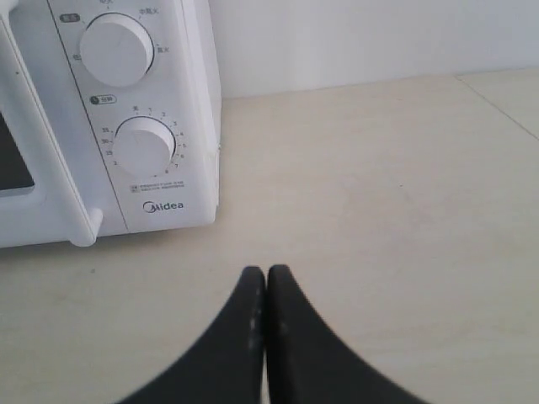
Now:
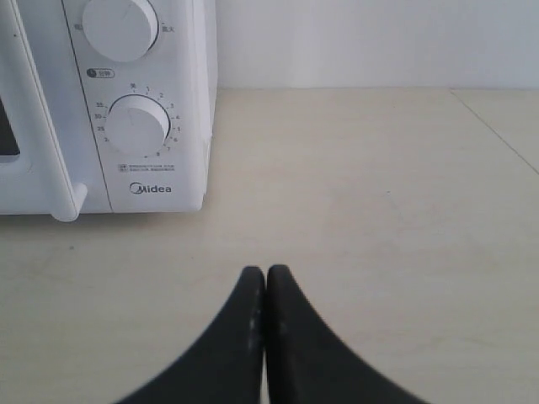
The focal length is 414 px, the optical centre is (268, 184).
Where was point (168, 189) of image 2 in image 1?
[180, 205]
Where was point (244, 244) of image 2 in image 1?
[260, 252]
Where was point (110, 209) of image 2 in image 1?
[126, 230]
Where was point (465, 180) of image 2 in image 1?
[478, 166]
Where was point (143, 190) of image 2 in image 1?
[156, 208]
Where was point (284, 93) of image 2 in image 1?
[288, 97]
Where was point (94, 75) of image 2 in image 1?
[97, 102]
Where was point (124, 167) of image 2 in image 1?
[135, 187]
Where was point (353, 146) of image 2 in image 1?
[361, 143]
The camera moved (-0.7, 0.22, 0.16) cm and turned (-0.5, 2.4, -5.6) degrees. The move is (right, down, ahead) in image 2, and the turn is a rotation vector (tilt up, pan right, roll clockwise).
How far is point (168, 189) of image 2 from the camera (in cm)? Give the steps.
In image 1: (180, 205)
Lens distortion: small
Without the rotation = (180, 205) rotated by (0.5, -2.4, 5.6) degrees = (160, 192)
Disparity in x = 160 - 168 = -8 px, too small to triangulate
Depth ≈ 36.5 cm
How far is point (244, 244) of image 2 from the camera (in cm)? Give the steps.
In image 1: (260, 252)
Lens distortion: small
Without the rotation = (260, 252) rotated by (0.5, -2.4, 5.6) degrees = (236, 246)
Disparity in x = 236 - 244 = -8 px, too small to triangulate
Depth ≈ 37.5 cm
